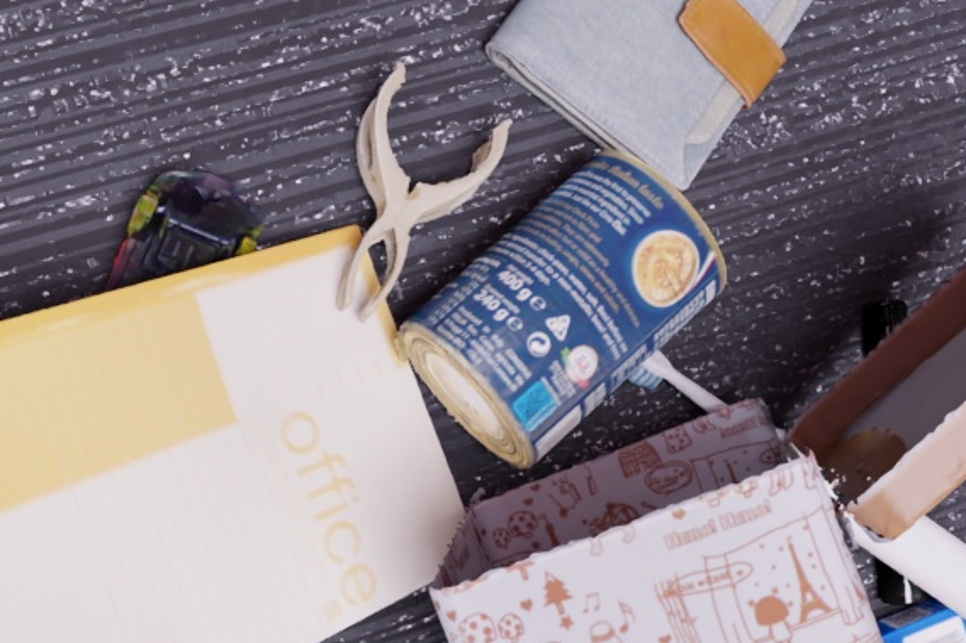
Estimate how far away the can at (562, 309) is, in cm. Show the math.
Edge pixels: (455, 421), (697, 211)
Physical size: about 12.5 cm
Size in pixels = sqrt((697 - 455)^2 + (421 - 211)^2) = 320 px
Focal length: about 1560 px
Depth = focal length * physical size / size in pixels = 1560 * 12.5 / 320 = 60.9 cm
